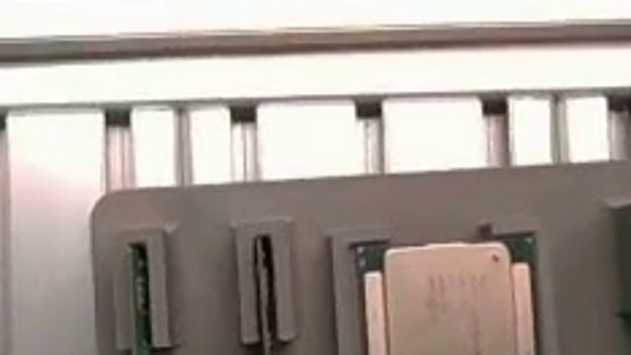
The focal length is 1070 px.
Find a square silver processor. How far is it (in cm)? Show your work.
Location: (450, 294)
Opposite edges: (385, 321), (515, 313)
Span in the image = √((515 − 385)² + (321 − 313)²) = 130 px
Real span ≈ 3.8 cm
Distance = focal length × real span / span in the image = 1070 × 3.8 / 130 = 31.3 cm
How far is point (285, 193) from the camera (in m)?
0.331
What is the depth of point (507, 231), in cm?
31.7
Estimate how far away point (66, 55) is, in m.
0.345
